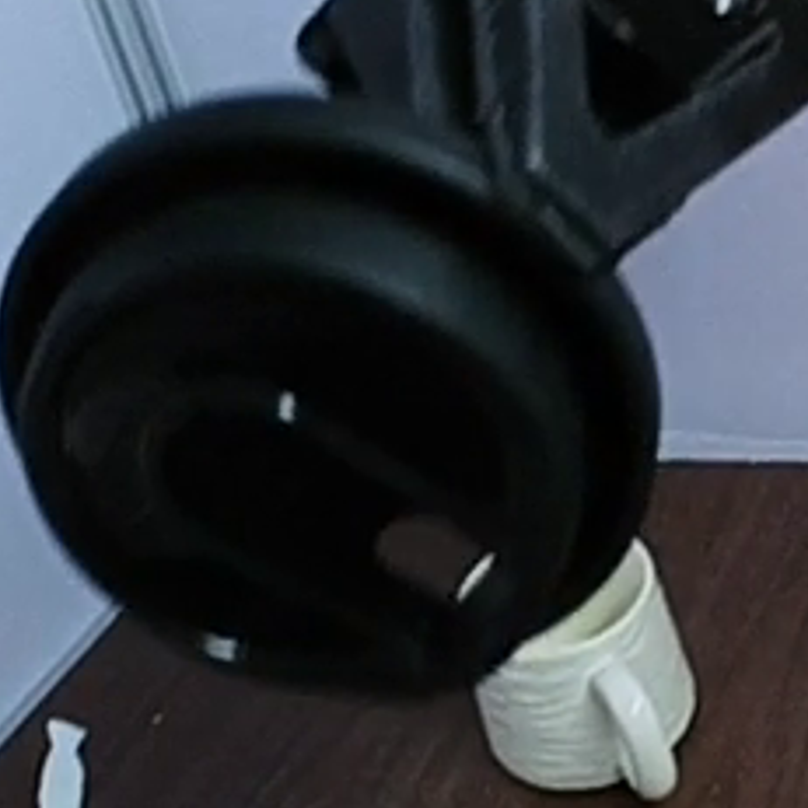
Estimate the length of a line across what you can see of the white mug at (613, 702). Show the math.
True size ≈ 9.4 cm
Edges: (526, 782), (679, 643)
Size in the image = √((679 − 526)² + (782 − 643)²) = 207 px
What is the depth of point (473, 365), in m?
0.122
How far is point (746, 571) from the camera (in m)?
0.614
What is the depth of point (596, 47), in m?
0.170
